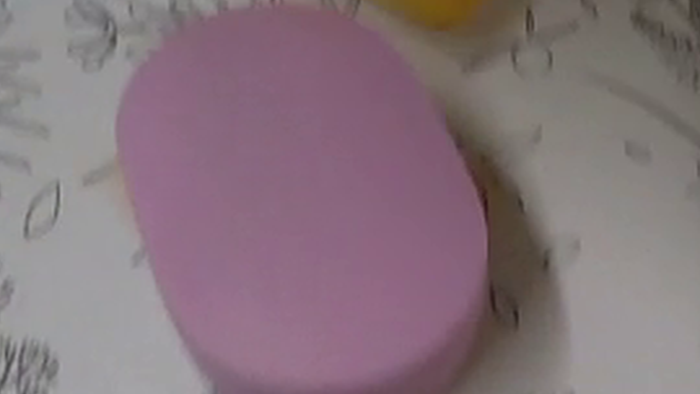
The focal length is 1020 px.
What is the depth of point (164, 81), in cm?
13.2
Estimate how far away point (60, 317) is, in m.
0.144
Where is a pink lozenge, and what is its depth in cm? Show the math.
Location: (307, 211)
Edges: (157, 280), (463, 158)
Size in pixels = √((463 − 157)² + (280 − 158)²) = 329 px
Actual size ≈ 4.0 cm
Distance = focal length × actual size / size in pixels = 1020 × 4.0 / 329 = 12.4 cm
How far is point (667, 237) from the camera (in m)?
0.147
